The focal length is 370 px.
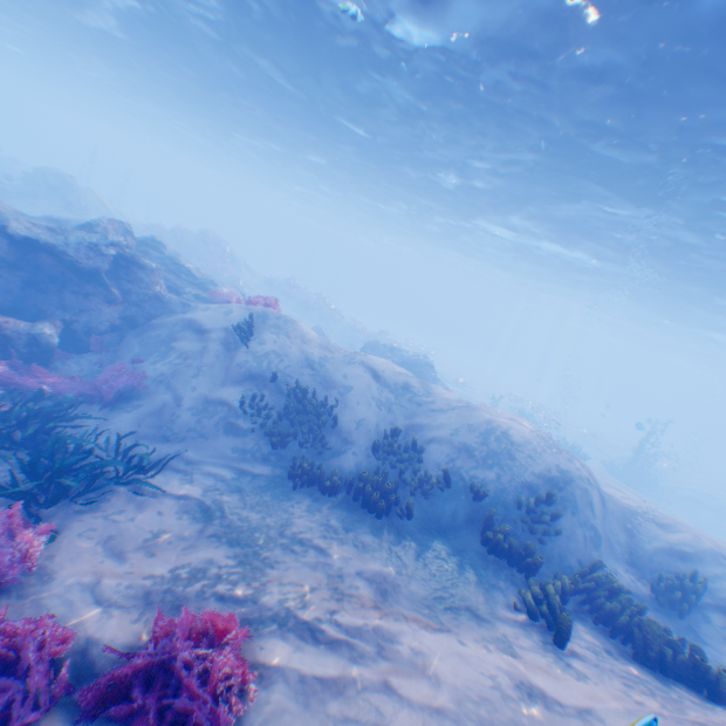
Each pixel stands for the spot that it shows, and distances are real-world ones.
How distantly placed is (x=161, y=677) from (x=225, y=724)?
0.81 m

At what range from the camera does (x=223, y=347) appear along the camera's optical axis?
1150 cm

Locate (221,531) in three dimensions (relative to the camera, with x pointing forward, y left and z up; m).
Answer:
(6.87, 2.58, -3.08)

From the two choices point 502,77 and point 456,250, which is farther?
point 456,250

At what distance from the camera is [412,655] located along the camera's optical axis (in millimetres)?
4847

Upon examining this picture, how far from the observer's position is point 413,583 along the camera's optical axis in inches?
250

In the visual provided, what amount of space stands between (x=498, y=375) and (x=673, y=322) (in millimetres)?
21671

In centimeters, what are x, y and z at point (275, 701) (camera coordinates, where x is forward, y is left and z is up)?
(386, 90, -350)

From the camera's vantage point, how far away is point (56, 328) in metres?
9.95

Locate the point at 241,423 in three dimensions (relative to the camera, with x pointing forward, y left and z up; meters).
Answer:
(10.28, 3.32, -1.65)

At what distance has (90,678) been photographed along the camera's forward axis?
3.95 metres

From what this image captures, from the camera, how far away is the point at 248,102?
22.8 m

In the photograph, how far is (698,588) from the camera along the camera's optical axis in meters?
8.06

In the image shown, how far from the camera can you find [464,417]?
10891 millimetres

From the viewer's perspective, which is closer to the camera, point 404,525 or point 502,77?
point 404,525

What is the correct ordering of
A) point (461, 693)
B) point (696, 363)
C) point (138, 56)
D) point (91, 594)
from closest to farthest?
point (461, 693) → point (91, 594) → point (138, 56) → point (696, 363)

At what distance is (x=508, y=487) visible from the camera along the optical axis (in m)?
9.08

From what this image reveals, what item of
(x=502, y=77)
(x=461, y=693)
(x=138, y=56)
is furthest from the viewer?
(x=138, y=56)

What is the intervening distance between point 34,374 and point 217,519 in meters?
6.58

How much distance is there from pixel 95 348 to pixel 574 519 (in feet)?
44.8

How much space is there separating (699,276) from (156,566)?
29.0m

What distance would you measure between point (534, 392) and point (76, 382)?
51108 millimetres

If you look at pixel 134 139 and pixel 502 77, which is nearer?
pixel 502 77
